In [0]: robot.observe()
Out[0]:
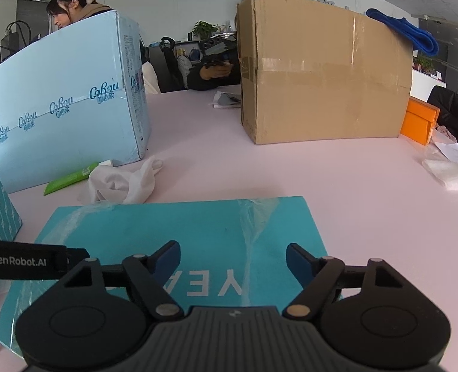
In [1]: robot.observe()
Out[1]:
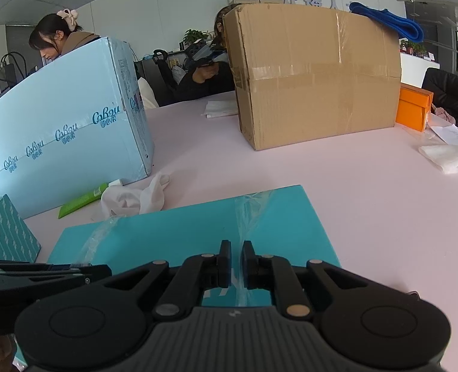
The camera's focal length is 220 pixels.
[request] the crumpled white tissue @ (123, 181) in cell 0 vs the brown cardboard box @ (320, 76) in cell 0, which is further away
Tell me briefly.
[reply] The brown cardboard box, by depth.
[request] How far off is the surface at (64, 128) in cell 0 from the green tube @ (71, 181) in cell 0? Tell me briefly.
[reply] They're about 4 inches apart.
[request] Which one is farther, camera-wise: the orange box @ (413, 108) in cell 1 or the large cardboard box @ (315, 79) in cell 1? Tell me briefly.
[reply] The orange box, it's more distant.
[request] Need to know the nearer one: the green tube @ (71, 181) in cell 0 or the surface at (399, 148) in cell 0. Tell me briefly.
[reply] The green tube @ (71, 181) in cell 0 is nearer the lens.
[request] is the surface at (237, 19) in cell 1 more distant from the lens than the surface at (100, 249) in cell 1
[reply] Yes
